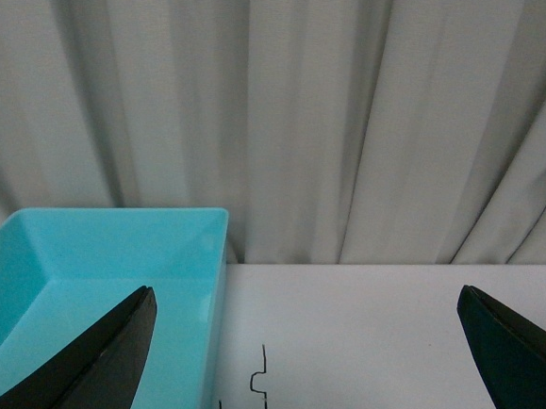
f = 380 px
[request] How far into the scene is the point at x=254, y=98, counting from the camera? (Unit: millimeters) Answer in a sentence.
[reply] From where the picture was taken, the point at x=254, y=98 is about 369 mm away.
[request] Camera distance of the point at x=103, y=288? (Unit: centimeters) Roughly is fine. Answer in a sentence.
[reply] The point at x=103, y=288 has a depth from the camera of 46 cm.
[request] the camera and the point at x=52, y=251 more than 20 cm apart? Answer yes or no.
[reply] Yes.
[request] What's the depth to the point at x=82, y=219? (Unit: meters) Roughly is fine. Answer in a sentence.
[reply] The point at x=82, y=219 sits 0.43 m from the camera.
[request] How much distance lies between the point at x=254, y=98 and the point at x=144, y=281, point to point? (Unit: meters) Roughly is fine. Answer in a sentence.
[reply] The estimated distance from the point at x=144, y=281 to the point at x=254, y=98 is 0.27 m.
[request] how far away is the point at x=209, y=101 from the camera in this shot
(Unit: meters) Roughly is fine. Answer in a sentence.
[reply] Along the camera's viewing axis, the point at x=209, y=101 is 0.38 m out.
